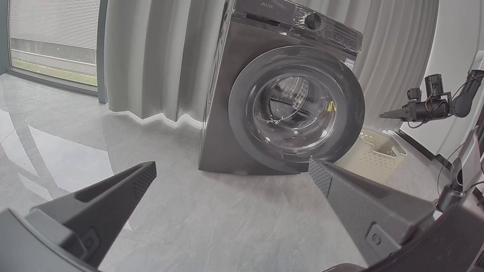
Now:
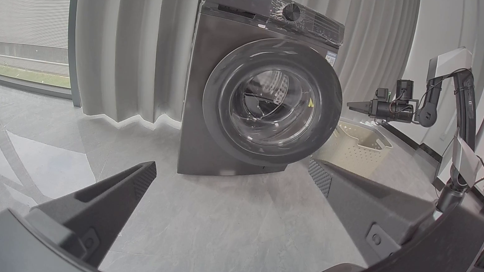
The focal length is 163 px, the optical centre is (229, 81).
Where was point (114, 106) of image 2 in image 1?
[139, 104]
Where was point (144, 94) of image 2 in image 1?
[168, 94]
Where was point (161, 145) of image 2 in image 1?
[183, 142]
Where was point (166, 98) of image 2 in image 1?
[189, 99]
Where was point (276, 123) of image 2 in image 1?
[296, 126]
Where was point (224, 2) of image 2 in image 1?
[251, 11]
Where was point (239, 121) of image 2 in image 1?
[262, 124]
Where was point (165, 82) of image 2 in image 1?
[189, 83]
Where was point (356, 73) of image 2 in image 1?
[374, 80]
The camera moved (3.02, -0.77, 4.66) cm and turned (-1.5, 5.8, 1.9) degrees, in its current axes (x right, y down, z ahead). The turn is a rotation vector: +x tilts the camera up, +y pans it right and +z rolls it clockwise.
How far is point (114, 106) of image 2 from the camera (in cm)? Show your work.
Same point in image 1: (139, 104)
Lens distortion: too large to triangulate
Depth ≈ 85.3 cm
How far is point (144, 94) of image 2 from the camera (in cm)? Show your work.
Same point in image 1: (168, 94)
Lens distortion: too large to triangulate
Depth ≈ 92.7 cm
